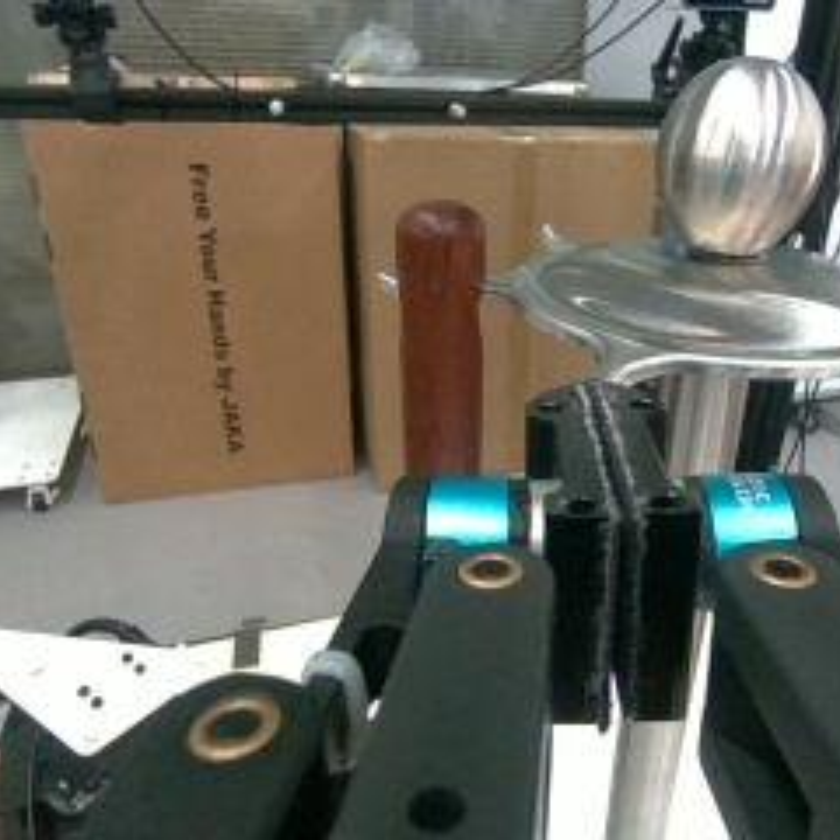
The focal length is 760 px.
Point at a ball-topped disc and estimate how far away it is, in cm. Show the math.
Pixel: (740, 152)
Opposite edges: (742, 57), (742, 253)
Size in pixels = 253 - 57 = 196 px
Real size ≈ 3.6 cm
Depth = focal length * real size / size in pixels = 760 * 3.6 / 196 = 14.0 cm
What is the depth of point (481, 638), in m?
0.062
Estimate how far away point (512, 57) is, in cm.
249.6
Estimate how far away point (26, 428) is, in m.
2.033
